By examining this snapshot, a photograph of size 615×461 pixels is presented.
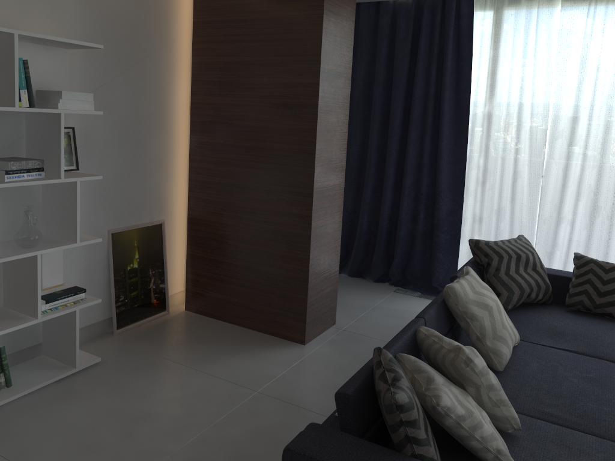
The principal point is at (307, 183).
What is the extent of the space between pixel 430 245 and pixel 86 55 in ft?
10.4

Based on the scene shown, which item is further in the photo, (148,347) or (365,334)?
(365,334)

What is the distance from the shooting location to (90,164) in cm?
327

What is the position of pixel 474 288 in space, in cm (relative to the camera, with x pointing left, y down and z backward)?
(-86, 54, -274)

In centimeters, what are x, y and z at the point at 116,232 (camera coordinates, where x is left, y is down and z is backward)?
(126, 32, -349)

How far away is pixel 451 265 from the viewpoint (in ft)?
15.3

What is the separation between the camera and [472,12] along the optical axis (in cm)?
437

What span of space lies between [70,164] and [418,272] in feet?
10.1

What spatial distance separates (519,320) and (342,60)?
1.99m

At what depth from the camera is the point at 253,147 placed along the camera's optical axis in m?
3.57

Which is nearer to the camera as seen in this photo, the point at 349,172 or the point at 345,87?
the point at 345,87

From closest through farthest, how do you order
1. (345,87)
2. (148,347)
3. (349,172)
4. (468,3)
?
(148,347)
(345,87)
(468,3)
(349,172)

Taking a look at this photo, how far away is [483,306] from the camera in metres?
2.66

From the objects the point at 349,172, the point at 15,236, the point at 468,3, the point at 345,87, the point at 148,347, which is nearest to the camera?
the point at 15,236

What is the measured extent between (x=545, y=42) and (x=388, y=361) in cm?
332

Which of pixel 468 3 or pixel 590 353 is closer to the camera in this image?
pixel 590 353

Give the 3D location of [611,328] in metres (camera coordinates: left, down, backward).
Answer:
(-1.82, 0.87, -3.17)

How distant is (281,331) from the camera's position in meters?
3.57

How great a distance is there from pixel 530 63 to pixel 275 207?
242cm

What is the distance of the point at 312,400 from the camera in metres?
2.81

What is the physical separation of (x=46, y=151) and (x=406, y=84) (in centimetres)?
304

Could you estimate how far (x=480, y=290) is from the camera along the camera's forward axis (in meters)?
2.75

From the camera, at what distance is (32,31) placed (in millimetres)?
2853
